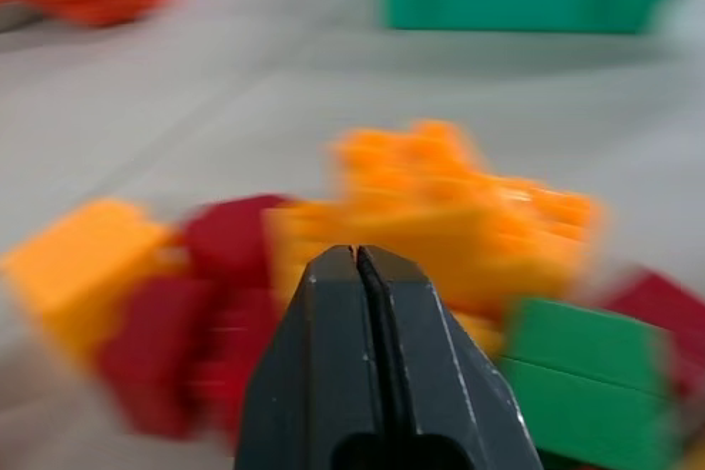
gripper opening for the green block = 3.7 cm
the green block depth value = 11.8 cm
